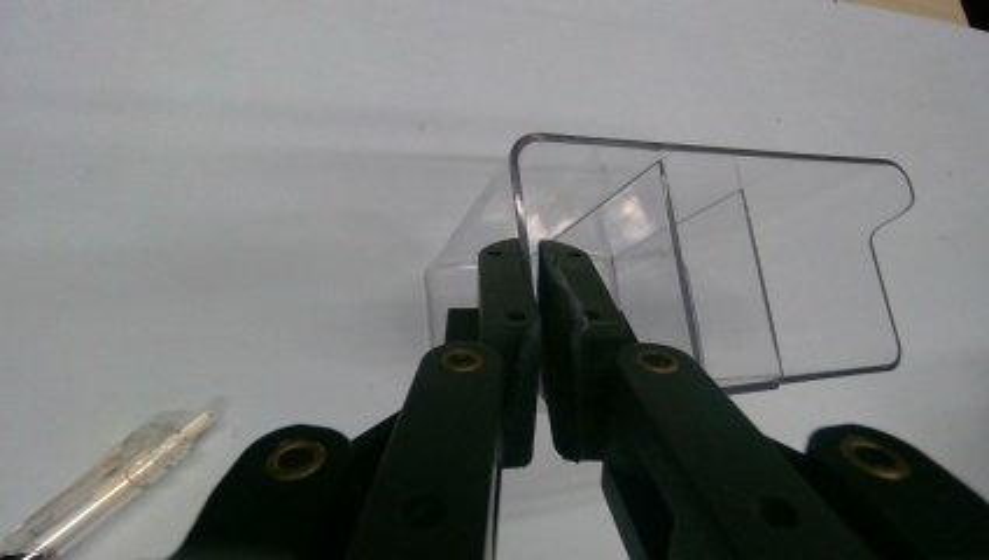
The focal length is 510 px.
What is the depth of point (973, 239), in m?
0.323
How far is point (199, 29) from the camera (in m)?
0.200
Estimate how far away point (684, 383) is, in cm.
7.0
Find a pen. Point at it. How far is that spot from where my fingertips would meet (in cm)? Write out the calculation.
Where the fingertips would meet: pixel (537, 313), depth ~ 11.4 cm
Pen: pixel (117, 479), depth ~ 15.8 cm
Ahead = object depth - fingertip depth = 15.8 - 11.4 = 4.4 cm
Right of the fingertips ~ -12.8 cm
Down from the fingertips ~ 5.5 cm
Total distance = sqrt(ahead**2 + right**2 + down**2) = sqrt(4.4**2 + (-12.8)**2 + 5.5**2) = 14.6 cm
